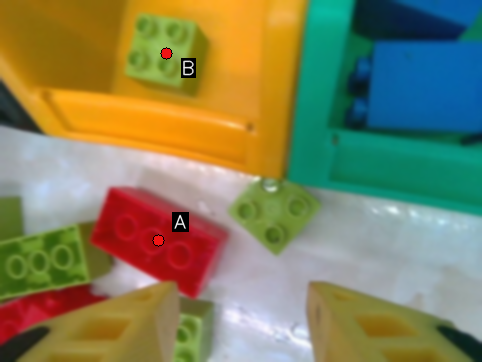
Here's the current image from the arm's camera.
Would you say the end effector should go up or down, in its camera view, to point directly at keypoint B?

up

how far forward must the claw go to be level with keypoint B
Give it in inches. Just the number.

3.4

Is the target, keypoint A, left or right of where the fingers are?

left

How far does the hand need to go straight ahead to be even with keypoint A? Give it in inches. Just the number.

2.0

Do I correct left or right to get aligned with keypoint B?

left

